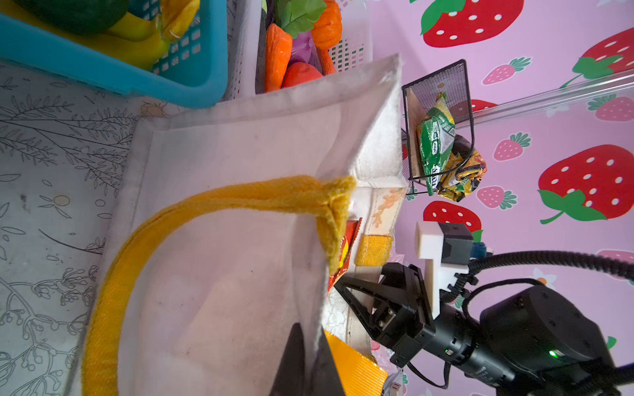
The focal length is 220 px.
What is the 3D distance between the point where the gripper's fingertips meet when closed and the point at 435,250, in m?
0.178

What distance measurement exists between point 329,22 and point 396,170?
335mm

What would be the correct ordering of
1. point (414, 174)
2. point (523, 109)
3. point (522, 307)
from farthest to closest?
point (523, 109) > point (414, 174) > point (522, 307)

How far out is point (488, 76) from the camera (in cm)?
59.8

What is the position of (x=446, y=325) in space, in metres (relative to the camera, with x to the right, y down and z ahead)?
(0.150, 0.118, 0.238)

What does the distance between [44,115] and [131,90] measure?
10.3 cm

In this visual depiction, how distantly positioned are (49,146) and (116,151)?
4.0 cm

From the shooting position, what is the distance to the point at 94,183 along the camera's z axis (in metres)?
0.191

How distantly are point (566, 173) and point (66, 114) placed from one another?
0.999 meters

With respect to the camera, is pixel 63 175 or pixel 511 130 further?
pixel 511 130

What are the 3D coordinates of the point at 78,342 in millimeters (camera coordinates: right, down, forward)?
(-185, 102, 178)

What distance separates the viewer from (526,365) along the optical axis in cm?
20.0

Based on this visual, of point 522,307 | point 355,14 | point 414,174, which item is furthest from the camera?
point 355,14

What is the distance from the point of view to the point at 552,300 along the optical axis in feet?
0.664

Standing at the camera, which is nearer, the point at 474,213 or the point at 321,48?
the point at 321,48

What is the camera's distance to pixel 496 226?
0.677 m

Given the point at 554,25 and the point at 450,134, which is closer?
the point at 450,134

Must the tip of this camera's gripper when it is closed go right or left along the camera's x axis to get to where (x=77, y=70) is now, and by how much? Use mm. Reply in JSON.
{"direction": "left", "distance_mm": 117}

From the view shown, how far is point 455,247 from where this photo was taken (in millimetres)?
211

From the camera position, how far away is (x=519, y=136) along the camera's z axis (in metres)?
0.680

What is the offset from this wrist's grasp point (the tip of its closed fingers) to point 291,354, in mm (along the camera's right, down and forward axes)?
(-4, -5, -21)

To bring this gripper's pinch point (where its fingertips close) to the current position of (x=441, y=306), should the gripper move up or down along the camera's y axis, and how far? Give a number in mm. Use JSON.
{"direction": "down", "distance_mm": 51}

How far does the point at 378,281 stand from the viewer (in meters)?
0.282

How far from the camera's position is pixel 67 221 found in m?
0.178

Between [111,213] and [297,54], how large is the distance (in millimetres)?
298

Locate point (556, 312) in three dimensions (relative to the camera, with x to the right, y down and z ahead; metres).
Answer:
(0.221, 0.086, 0.195)

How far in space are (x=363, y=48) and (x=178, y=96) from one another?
403 millimetres
